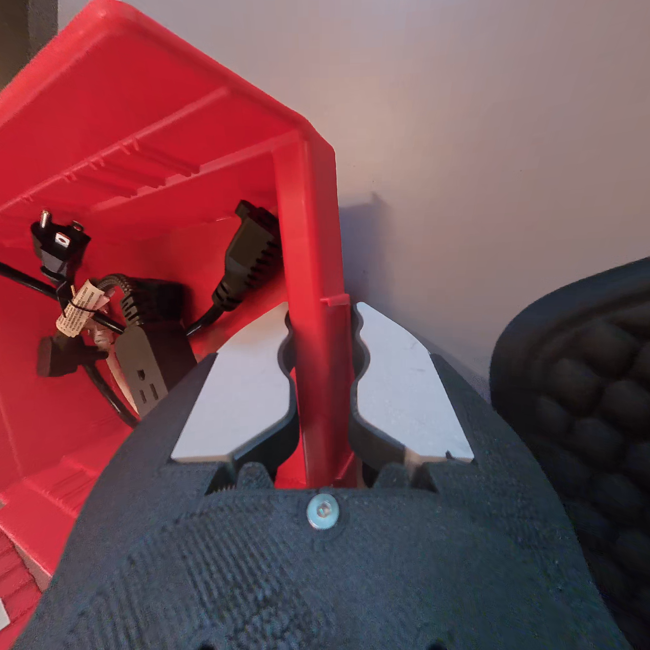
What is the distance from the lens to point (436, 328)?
0.444 ft

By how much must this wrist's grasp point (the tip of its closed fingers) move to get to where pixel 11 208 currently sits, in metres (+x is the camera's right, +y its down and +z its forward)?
(-0.177, -0.057, 0.009)

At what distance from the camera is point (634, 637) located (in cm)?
10.4

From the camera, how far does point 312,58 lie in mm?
138

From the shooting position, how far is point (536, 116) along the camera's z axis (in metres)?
0.104

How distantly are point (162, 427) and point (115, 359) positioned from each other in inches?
9.28

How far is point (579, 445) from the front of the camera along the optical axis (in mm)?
101

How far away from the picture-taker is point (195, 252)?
0.188 metres

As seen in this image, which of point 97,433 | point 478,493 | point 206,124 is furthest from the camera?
point 97,433

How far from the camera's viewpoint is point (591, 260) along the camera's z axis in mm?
105

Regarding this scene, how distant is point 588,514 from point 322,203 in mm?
155

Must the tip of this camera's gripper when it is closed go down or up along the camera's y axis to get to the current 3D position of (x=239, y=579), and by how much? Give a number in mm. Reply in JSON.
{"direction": "down", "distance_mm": 48}

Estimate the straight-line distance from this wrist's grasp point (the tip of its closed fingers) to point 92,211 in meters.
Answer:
0.148

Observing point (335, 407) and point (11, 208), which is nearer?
point (335, 407)

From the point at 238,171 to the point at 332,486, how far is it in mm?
142

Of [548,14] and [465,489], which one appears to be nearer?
[465,489]

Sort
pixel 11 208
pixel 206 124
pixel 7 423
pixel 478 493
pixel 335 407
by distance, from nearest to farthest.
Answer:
pixel 478 493, pixel 206 124, pixel 335 407, pixel 11 208, pixel 7 423

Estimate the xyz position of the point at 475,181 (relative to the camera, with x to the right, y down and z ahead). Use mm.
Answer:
(65, -62, 117)

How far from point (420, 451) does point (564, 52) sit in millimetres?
146

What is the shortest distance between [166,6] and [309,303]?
0.736 ft

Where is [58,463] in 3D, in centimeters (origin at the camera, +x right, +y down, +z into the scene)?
(-24.1, 12.6, 24.6)

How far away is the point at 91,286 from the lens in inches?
7.17

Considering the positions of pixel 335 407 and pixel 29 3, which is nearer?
pixel 335 407

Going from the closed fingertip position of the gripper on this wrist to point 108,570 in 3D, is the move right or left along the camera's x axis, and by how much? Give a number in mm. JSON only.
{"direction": "left", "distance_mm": 35}

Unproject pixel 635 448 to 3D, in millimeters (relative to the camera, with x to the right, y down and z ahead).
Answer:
(107, 42, 94)

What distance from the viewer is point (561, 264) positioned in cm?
10.9

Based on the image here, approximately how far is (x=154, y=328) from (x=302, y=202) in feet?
0.398
